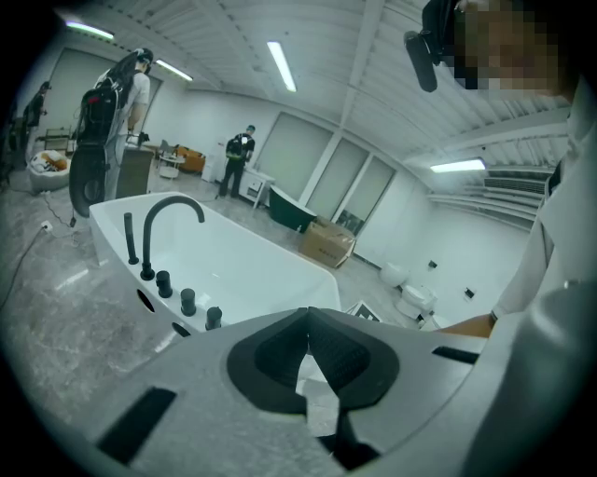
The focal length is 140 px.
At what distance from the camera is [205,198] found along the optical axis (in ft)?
8.010

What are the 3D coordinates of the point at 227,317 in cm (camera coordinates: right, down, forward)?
(-49.3, 52.3, 79.1)

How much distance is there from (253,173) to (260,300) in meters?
2.936

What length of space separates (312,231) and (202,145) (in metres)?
4.509

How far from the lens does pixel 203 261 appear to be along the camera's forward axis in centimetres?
100.3

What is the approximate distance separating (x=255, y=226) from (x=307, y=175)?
2.056 m

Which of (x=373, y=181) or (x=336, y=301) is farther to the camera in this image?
(x=373, y=181)

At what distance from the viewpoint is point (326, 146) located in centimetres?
324.3

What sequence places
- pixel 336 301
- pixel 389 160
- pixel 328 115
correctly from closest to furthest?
pixel 336 301
pixel 328 115
pixel 389 160

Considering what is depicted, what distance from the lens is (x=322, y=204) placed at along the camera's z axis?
3.705m

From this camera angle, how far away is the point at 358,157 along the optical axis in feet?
10.543

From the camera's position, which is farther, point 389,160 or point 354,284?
point 389,160

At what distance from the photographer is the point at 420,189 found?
10.062 ft

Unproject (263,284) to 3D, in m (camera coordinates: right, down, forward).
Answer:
(-0.294, 0.356, 1.020)

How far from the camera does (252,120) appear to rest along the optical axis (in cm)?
313.8

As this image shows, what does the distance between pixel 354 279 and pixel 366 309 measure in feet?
8.017

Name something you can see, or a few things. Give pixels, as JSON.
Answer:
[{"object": "black faucet", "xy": [147, 238]}]

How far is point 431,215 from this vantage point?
3.088 metres
